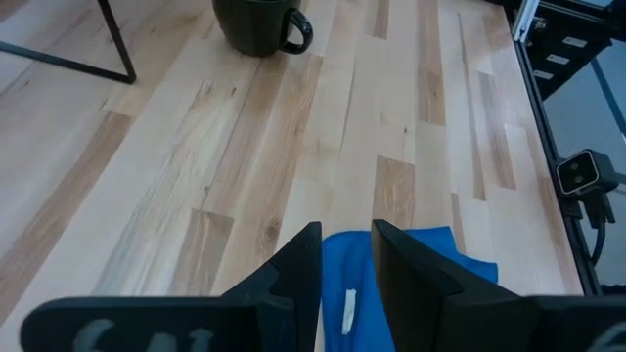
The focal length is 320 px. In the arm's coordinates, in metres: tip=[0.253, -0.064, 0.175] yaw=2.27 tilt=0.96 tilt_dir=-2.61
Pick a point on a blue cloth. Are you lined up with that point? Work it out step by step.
Blue cloth: pixel (346, 247)
Where the gripper would land if lowered vertically: (279, 324)
Offset right in the image ~ 0.058 m
Offset up in the image ~ 0.066 m
Image right, in the arm's axes = (cos(yaw), sin(yaw)) = (cos(2.27), sin(2.27)) = (-0.644, 0.765)
Image up, in the arm's axes = (-sin(yaw), cos(yaw)) = (-0.765, -0.644)
Move = offset right * image right + offset up * image up = 0.058 * (-0.644, 0.765) + 0.066 * (-0.765, -0.644) = (-0.088, 0.002) m
Goal = tip + move = (0.253, -0.064) + (-0.088, 0.002) = (0.165, -0.062) m
Length of the move = sqrt((-0.088)**2 + 0.002**2) = 0.088 m
Lined up (within 0.02 m)? 0.088 >= 0.02, so no
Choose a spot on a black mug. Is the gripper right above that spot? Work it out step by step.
Black mug: pixel (255, 21)
Where the gripper would land if lowered vertically: (279, 324)
Offset right in the image ~ -0.055 m
Offset up in the image ~ 0.301 m
Image right, in the arm's axes = (cos(yaw), sin(yaw)) = (cos(2.27), sin(2.27)) = (-0.644, 0.765)
Image up, in the arm's axes = (-sin(yaw), cos(yaw)) = (-0.765, -0.644)
Move = offset right * image right + offset up * image up = -0.055 * (-0.644, 0.765) + 0.301 * (-0.765, -0.644) = (-0.195, -0.236) m
Goal = tip + move = (0.253, -0.064) + (-0.195, -0.236) = (0.058, -0.300) m
Length of the move = sqrt((-0.195)**2 + (-0.236)**2) = 0.306 m
Lined up (within 0.02 m)? 0.306 >= 0.02, so no
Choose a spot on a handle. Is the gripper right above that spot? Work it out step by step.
Handle: pixel (291, 48)
Where the gripper would land if lowered vertically: (279, 324)
Offset right in the image ~ -0.009 m (measured parallel to the ground, though from here the point appears right of the landing spot)
Offset up in the image ~ 0.324 m
Image right, in the arm's axes = (cos(yaw), sin(yaw)) = (cos(2.27), sin(2.27)) = (-0.644, 0.765)
Image up, in the arm's axes = (-sin(yaw), cos(yaw)) = (-0.765, -0.644)
Move = offset right * image right + offset up * image up = -0.009 * (-0.644, 0.765) + 0.324 * (-0.765, -0.644) = (-0.242, -0.216) m
Goal = tip + move = (0.253, -0.064) + (-0.242, -0.216) = (0.011, -0.280) m
Length of the move = sqrt((-0.242)**2 + (-0.216)**2) = 0.324 m
Lined up (within 0.02 m)? 0.324 >= 0.02, so no
